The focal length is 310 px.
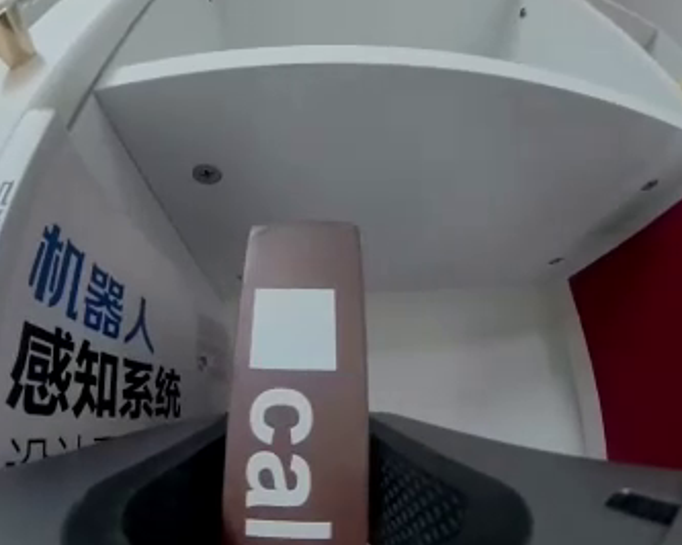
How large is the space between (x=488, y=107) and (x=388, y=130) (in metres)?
0.05

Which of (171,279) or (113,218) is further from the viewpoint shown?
(171,279)

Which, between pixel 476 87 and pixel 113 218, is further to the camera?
pixel 476 87

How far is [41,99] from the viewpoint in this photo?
6.0 centimetres

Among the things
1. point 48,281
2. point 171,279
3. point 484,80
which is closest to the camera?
point 48,281

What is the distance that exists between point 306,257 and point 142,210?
0.304ft

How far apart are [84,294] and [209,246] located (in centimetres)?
13.3

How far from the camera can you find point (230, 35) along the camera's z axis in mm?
309

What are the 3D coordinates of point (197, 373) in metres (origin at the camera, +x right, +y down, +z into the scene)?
(-0.078, 0.058, 0.156)

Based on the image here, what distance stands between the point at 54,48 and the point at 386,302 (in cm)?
30.6

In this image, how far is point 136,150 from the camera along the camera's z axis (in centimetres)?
11.4

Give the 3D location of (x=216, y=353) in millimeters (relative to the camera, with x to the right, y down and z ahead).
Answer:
(-84, 57, 197)

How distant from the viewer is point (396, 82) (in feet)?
0.36

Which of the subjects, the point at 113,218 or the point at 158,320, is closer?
the point at 113,218

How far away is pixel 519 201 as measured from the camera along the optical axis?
0.637 ft

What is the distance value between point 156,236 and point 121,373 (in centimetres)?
8.1

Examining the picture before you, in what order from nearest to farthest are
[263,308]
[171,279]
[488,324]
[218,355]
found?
1. [263,308]
2. [171,279]
3. [218,355]
4. [488,324]

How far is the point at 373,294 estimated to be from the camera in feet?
1.02

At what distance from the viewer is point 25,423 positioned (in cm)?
4.0

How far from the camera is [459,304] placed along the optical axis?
32.0 centimetres

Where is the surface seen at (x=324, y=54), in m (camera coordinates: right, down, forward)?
(-0.004, -0.082, 0.101)

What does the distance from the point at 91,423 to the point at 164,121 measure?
0.12 metres

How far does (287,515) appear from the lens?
0.211ft
